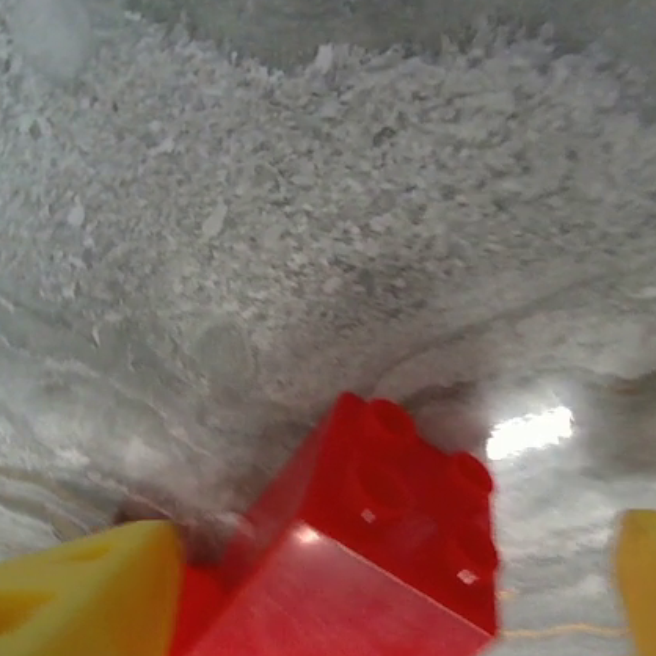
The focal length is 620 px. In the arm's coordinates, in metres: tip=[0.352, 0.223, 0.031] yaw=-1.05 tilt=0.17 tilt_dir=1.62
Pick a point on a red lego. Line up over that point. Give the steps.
Red lego: at (358, 586)
Where the gripper would land: (396, 545)
Error right in the image ≈ -0.002 m
Error up in the image ≈ 0.006 m, after correcting for the viewing angle (in raw pixels, the point is below the landing spot)
Image right, in the arm's axes = (cos(yaw), sin(yaw)) = (cos(-1.05), sin(-1.05)) = (0.498, -0.867)
Image up, in the arm's axes = (-sin(yaw), cos(yaw)) = (0.867, 0.498)
Move = error right × image right + error up × image up = -0.002 × (0.498, -0.867) + 0.006 × (0.867, 0.498) = (0.004, 0.005) m
New position = tip + move = (0.352, 0.223) + (0.004, 0.005) = (0.356, 0.228) m
Length of the move = √(0.004² + 0.005²) = 0.006 m
Lined up before moving (within 0.02 m)? 0.006 < 0.02, so yes
